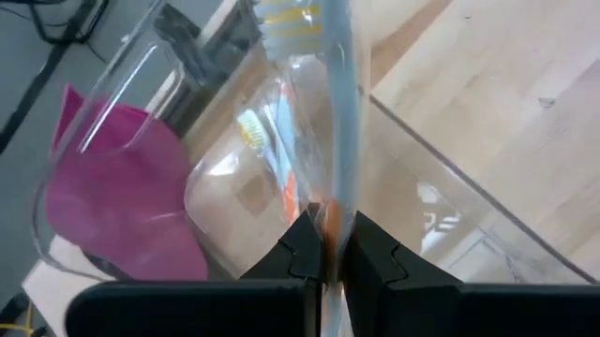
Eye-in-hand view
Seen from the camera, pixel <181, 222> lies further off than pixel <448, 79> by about 51 mm.
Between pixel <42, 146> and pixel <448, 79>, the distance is 1855 mm.
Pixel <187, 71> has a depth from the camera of 236 mm.
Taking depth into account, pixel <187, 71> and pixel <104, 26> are 1492 mm apart.
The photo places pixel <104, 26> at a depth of 1355 mm.
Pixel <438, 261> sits 201 mm from the camera.
